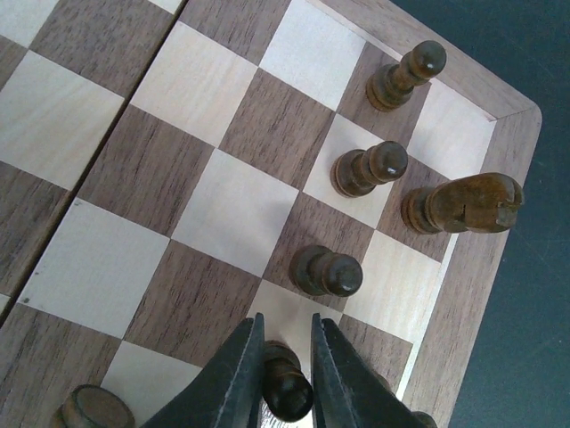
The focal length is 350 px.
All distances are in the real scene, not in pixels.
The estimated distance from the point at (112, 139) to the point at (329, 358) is 8.3cm.
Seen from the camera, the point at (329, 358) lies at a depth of 7.0cm.
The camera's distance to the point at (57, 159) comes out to 9.5cm.
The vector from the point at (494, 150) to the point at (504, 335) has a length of 8.8cm.
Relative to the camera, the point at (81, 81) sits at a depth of 9.8cm.
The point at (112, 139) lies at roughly 9.9cm from the camera.
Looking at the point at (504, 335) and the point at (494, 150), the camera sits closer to the point at (494, 150).
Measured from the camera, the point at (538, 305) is 17.0cm away.
